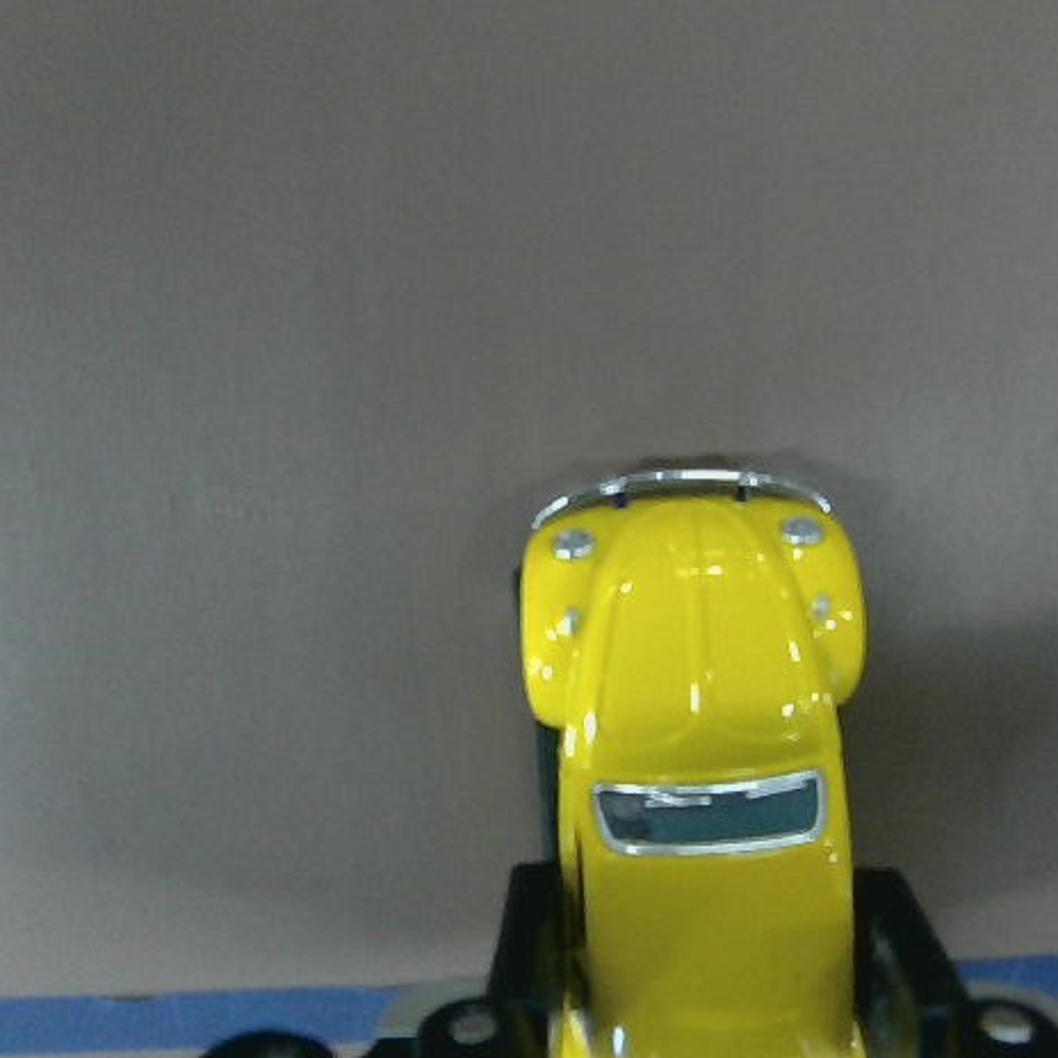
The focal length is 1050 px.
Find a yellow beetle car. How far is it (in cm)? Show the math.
Pixel: (692, 598)
Opposite edges: (556, 782), (841, 780)
Apparent size = sqrt((841 - 556)^2 + (782 - 780)^2) = 285 px
True size ≈ 3.6 cm
Distance = focal length * true size / apparent size = 1050 * 3.6 / 285 = 13.3 cm
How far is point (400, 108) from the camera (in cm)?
14.8
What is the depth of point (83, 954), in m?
0.163
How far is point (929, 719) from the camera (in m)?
0.166
